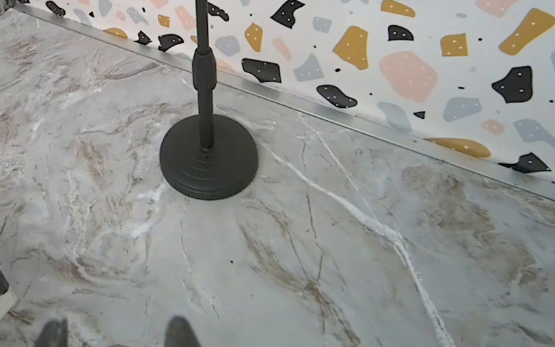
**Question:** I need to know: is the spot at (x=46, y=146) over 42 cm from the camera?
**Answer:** Yes.

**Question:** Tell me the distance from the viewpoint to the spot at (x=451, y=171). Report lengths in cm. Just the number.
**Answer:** 59.1

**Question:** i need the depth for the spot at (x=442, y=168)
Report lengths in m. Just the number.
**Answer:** 0.591

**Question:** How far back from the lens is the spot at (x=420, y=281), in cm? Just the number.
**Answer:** 50.8

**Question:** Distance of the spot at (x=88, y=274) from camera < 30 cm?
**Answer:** No.

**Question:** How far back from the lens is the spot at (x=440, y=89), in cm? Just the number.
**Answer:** 59.2

